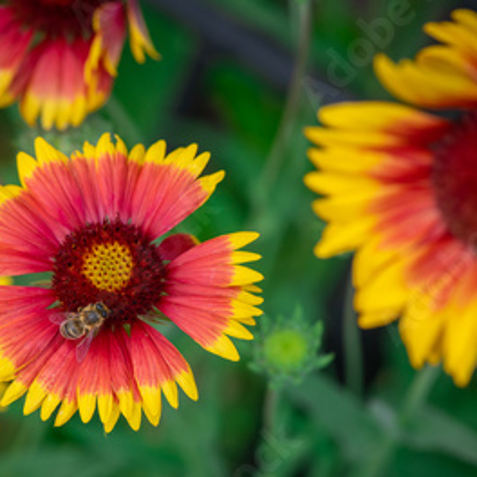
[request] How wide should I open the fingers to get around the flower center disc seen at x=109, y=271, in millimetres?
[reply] 22
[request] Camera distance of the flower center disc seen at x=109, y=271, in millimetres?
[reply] 231
